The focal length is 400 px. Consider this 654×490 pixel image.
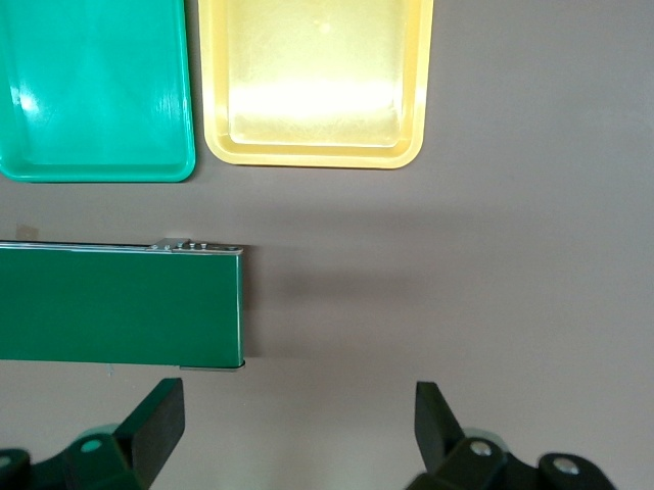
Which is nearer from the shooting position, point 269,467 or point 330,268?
point 330,268

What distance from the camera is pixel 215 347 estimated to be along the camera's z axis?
19.66 inches

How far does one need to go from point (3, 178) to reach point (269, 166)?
35.4 cm

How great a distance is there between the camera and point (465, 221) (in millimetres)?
526

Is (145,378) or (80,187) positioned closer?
(80,187)

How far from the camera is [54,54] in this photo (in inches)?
18.92

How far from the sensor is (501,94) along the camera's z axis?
48.8 centimetres

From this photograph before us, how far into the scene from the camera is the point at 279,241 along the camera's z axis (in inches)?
21.04

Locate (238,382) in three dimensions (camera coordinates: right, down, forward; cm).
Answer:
(-13.5, 20.2, 58.6)

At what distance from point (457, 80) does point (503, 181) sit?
141 millimetres

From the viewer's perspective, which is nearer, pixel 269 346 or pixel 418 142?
pixel 418 142

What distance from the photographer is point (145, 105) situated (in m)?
0.493

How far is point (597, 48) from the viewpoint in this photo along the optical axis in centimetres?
47.4

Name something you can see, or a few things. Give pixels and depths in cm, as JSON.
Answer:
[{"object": "yellow tray", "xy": [318, 83], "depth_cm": 48.6}, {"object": "long dark-green conveyor belt", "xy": [118, 307], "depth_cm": 48.5}]

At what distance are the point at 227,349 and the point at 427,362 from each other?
0.285 meters

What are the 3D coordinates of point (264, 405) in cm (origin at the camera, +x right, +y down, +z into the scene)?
(-9.9, 24.0, 59.5)

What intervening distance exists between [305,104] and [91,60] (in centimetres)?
26.8

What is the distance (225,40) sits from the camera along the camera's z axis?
0.471 metres
